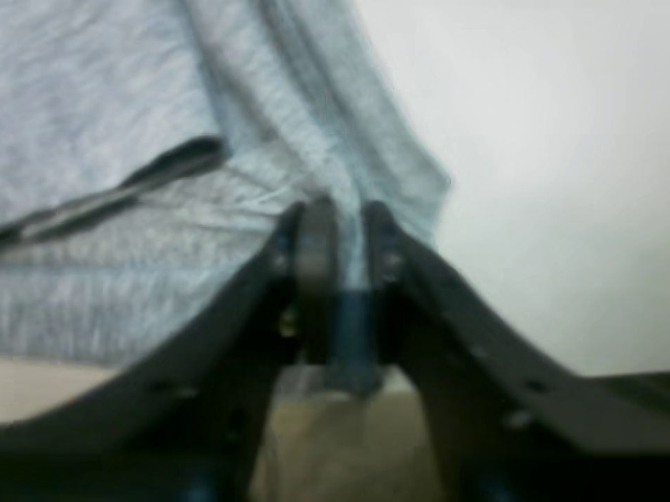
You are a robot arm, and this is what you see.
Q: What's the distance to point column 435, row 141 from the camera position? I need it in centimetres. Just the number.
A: 12.0
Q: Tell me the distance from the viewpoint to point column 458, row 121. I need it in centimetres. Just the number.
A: 12.1
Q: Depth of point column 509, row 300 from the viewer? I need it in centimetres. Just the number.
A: 13.1
